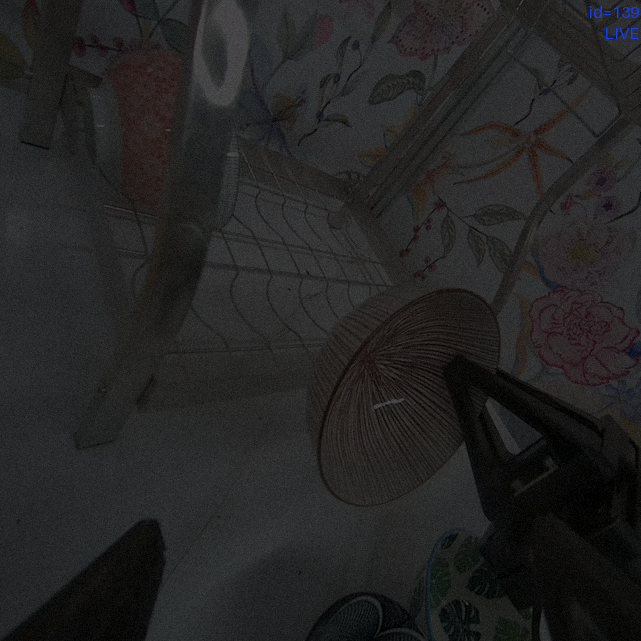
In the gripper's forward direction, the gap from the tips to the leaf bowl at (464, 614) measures 12.0 centimetres.
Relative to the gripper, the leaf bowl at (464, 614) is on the right.
